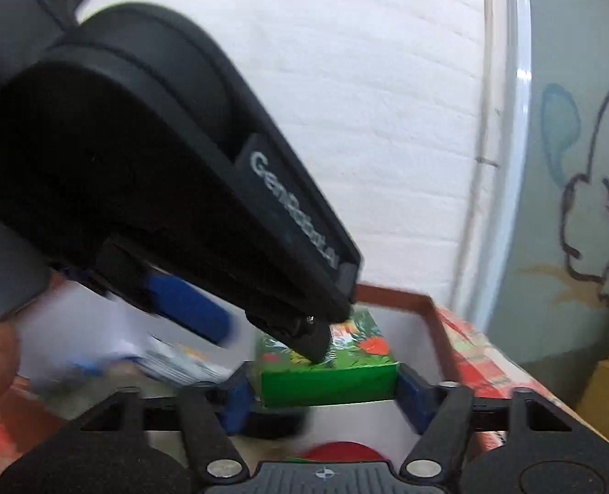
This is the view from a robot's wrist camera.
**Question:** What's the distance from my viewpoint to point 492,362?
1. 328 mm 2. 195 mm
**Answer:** 1.

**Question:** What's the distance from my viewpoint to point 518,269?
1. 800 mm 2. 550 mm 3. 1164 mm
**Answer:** 2.

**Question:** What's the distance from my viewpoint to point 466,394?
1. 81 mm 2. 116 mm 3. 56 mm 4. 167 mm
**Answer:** 1.

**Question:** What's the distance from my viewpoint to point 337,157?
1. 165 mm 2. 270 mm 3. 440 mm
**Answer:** 3.

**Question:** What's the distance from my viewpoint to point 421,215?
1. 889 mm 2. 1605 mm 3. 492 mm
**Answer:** 3.

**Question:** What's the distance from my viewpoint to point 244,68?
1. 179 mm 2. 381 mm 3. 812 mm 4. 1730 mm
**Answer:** 2.

